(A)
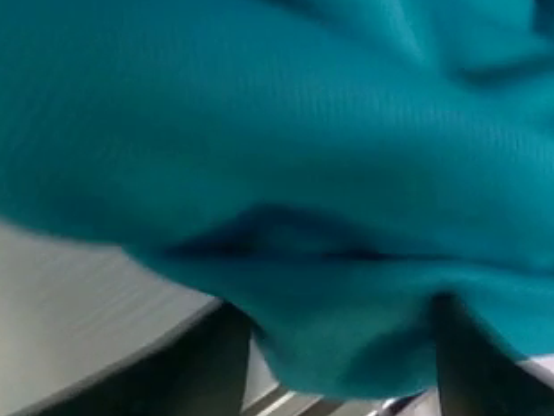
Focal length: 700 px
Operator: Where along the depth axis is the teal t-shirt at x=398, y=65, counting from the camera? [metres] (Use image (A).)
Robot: 0.101
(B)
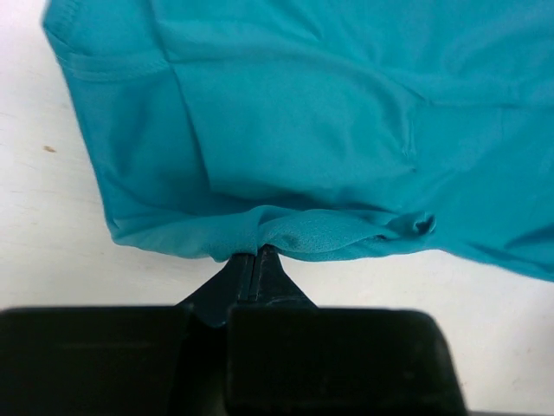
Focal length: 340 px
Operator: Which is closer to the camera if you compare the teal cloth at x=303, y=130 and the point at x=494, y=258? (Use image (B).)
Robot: teal cloth at x=303, y=130
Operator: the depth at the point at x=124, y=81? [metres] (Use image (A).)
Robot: 0.091
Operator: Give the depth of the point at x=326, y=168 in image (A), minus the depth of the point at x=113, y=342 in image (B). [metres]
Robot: 0.071
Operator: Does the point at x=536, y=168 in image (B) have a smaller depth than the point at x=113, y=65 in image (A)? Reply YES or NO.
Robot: NO
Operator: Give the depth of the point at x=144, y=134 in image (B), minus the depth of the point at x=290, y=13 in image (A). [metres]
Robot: 0.120
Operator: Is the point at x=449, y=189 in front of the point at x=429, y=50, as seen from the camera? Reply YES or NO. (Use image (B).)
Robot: NO
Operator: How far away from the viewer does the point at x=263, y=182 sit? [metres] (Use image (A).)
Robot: 0.104
